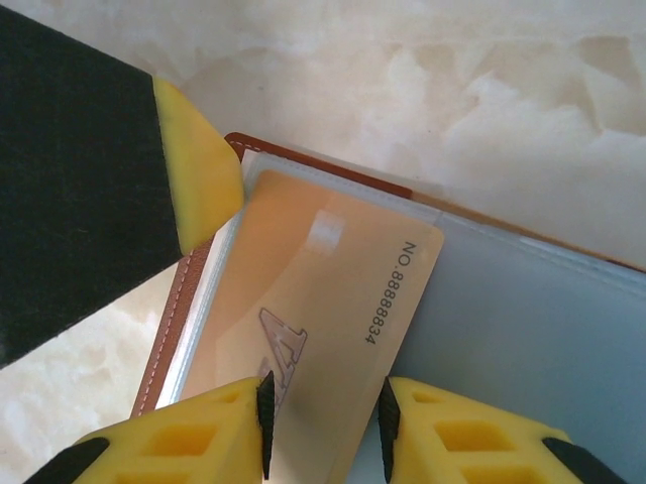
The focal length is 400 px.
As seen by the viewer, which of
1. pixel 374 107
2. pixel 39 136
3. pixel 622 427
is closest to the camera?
pixel 39 136

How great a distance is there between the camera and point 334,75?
0.11 metres

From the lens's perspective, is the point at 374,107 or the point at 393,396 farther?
the point at 374,107

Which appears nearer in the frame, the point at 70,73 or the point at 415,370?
the point at 70,73

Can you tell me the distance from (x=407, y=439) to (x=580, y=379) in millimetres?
45

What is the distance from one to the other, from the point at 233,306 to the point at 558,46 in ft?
0.34

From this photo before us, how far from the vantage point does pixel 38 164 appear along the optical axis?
0.204ft

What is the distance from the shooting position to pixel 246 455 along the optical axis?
0.07 m

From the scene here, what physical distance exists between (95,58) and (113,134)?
0.01 m

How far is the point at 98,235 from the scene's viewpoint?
0.222ft

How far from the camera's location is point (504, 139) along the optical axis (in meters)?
0.09

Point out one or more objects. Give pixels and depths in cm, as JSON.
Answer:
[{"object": "orange credit card", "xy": [323, 283], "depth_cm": 10.0}, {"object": "card holder", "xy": [505, 343], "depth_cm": 9.1}]

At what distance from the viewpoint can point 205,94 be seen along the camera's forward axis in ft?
0.41

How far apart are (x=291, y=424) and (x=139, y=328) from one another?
0.07 meters

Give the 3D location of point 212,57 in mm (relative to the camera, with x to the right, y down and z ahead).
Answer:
(-35, -59, 123)

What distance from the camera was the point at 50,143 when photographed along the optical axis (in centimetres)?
6.3

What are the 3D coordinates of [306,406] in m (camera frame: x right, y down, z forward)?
(-0.004, 0.041, 0.101)

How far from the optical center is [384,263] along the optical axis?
0.313 feet
